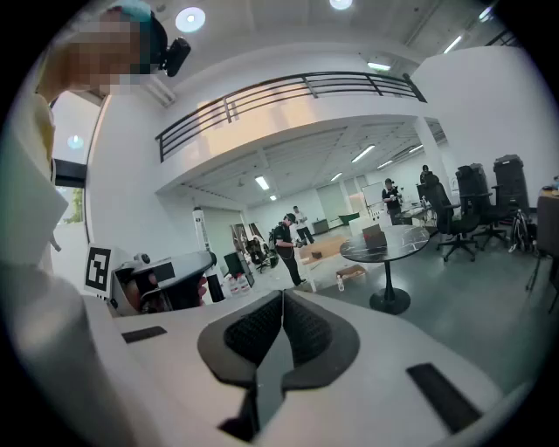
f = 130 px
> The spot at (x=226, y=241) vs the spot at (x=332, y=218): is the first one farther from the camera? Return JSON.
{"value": false}
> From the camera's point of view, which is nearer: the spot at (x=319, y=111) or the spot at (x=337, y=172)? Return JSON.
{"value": "spot at (x=319, y=111)"}
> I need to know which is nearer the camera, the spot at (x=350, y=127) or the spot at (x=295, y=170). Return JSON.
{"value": "spot at (x=350, y=127)"}
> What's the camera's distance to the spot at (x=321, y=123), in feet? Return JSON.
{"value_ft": 5.6}
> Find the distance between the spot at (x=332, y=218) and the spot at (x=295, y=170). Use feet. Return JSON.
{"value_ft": 9.4}
